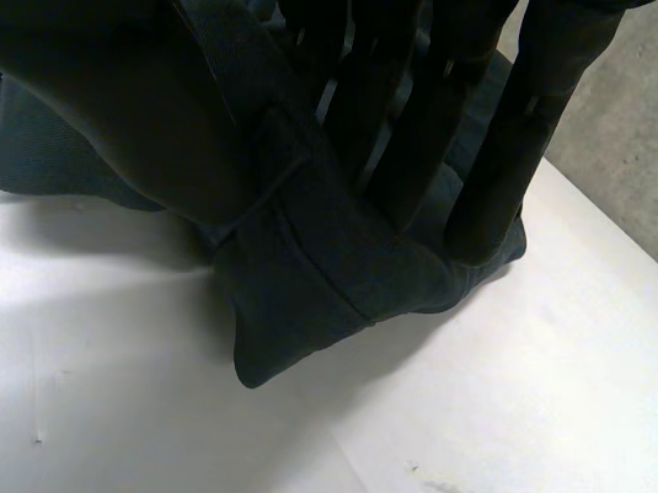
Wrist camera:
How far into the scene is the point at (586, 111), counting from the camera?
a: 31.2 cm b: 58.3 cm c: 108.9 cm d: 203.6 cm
b

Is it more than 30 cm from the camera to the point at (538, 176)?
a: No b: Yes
b

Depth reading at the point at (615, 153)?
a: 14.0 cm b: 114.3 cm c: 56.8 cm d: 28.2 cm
c

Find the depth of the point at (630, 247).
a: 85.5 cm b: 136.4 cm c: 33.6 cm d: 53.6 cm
d

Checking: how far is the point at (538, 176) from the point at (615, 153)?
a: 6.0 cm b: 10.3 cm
b

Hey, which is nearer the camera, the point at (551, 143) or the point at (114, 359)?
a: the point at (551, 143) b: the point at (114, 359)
b

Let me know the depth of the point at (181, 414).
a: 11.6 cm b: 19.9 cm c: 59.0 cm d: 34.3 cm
b

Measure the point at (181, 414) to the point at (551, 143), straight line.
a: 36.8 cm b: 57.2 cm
b

